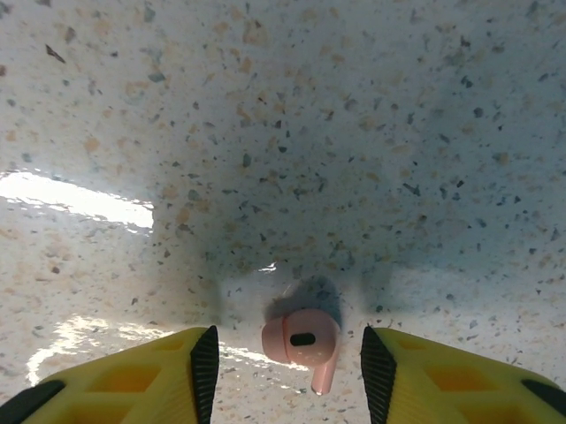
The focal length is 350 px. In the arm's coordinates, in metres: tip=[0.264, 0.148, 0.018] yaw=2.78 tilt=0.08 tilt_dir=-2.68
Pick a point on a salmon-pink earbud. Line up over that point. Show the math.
Salmon-pink earbud: pixel (303, 337)
Where the gripper would land: (289, 344)
Offset right in the image ≈ 0.004 m
Offset up in the image ≈ 0.004 m
Image right, in the arm's axes = (cos(yaw), sin(yaw)) = (cos(2.78), sin(2.78)) = (-0.935, 0.354)
Image up, in the arm's axes = (-sin(yaw), cos(yaw)) = (-0.354, -0.935)
Move = offset right * image right + offset up * image up = 0.004 * (-0.935, 0.354) + 0.004 * (-0.354, -0.935) = (-0.005, -0.002) m
Goal = tip + move = (0.264, 0.148) + (-0.005, -0.002) = (0.259, 0.146) m
Length of the move = sqrt((-0.005)^2 + (-0.002)^2) = 0.005 m
Lined up before the move (within 0.02 m)? 0.005 < 0.02, so yes
